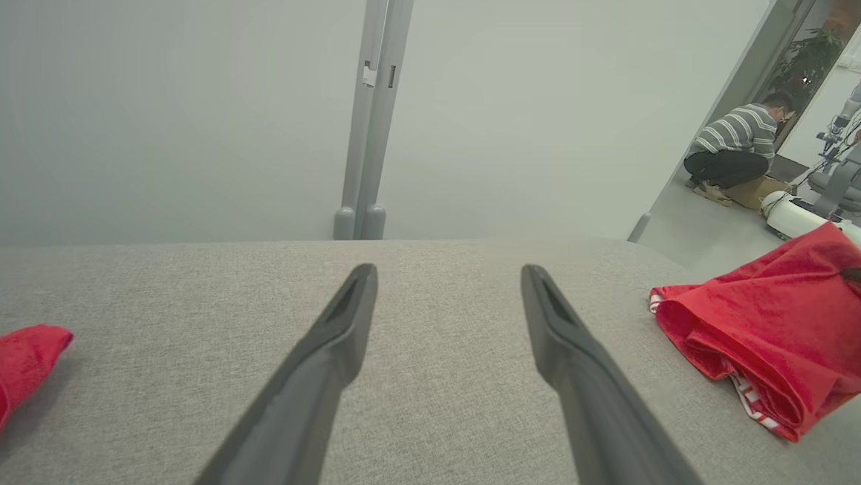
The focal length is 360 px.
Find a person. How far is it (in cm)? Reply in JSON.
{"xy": [740, 140], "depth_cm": 240.1}
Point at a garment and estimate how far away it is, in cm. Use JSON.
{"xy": [772, 350], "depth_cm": 30.5}
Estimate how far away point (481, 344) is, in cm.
28.2
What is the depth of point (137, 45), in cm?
41.0
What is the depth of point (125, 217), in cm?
50.7
